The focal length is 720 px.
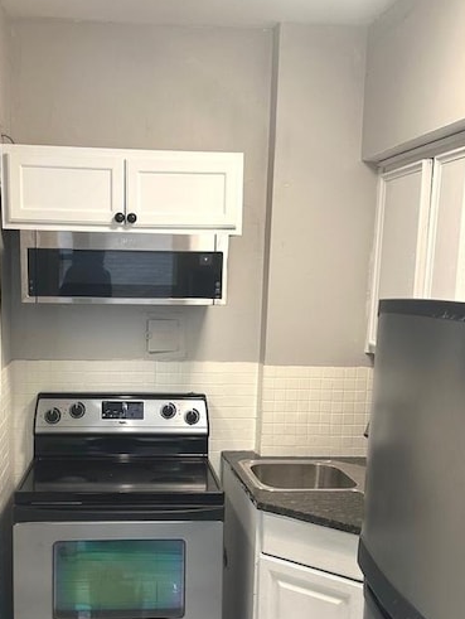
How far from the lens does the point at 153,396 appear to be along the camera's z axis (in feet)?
9.27

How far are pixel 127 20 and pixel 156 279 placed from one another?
1024 millimetres

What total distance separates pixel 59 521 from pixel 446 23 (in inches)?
75.6

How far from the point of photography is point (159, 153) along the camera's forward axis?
2533mm

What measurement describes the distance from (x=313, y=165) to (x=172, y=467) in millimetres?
1277

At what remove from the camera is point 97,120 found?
9.31ft

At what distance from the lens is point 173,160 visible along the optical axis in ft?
8.30

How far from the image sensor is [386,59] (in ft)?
8.77

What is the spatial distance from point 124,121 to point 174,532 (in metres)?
1.57

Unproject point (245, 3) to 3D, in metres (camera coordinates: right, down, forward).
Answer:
(0.04, -1.07, 2.68)

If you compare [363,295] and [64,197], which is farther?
[363,295]

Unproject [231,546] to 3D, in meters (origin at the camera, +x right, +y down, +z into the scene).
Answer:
(0.00, 0.92, 2.74)

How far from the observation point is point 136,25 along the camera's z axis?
2.85 meters

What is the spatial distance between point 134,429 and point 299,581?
896 millimetres

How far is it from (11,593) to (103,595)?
408 mm

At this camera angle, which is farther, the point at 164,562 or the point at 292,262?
the point at 292,262

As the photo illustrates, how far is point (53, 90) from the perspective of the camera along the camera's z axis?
280cm

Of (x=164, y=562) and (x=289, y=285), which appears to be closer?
(x=164, y=562)

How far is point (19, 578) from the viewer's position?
2262mm

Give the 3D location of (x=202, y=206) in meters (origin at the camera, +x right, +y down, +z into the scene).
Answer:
(-0.11, -0.35, 2.56)

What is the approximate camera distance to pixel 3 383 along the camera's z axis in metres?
2.49
